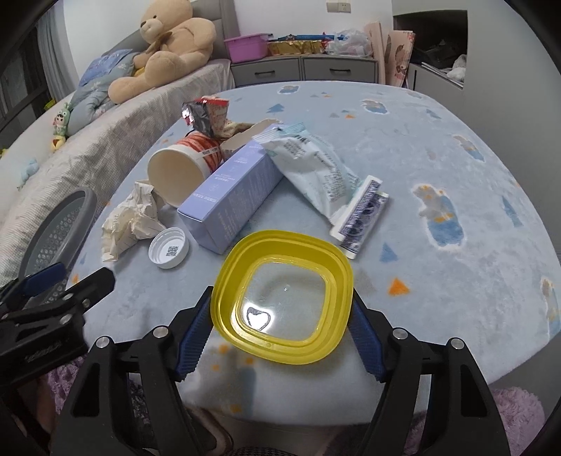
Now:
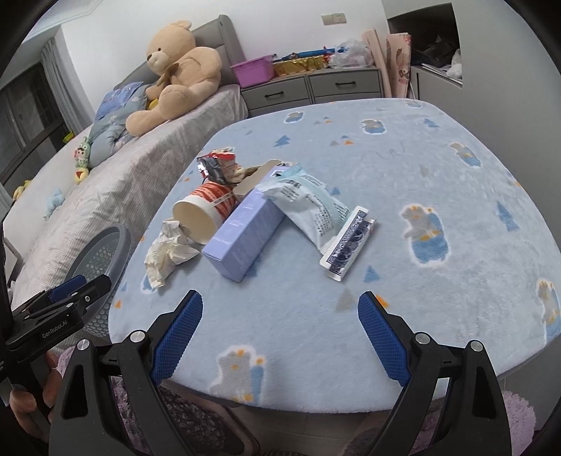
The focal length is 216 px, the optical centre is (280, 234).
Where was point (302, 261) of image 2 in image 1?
[303, 232]
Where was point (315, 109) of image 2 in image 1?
[311, 85]
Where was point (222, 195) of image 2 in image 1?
[210, 147]
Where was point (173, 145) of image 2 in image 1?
[154, 111]
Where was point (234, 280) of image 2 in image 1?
[215, 251]
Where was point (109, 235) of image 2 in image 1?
[75, 201]
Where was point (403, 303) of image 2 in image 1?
[425, 289]
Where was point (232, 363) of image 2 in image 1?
[213, 363]
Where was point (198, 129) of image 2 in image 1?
[182, 98]
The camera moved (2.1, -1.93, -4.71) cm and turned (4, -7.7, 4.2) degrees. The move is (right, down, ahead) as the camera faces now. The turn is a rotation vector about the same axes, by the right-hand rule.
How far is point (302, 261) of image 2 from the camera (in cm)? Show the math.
Match in image 1: (303, 232)
Lens distortion: small
With the camera's turn undone = (303, 232) rotated by (-4, 7.7, -4.2) degrees = (333, 244)
Parallax in x = 333 - 302 = 31 px
Pixels from centre = 333 - 280 = 53 px
Depth = (focal length * move right - pixels from centre * move ahead) / parallax = (216 * 2.1 - 53 * (-4.71)) / 31 = (453.6 - (-249.63)) / 31 = 703.23 / 31 = 22.7 cm
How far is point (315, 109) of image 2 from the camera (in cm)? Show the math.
Match in image 1: (311, 85)
Lens distortion: too large to triangulate
Estimated depth: about 52.6 cm
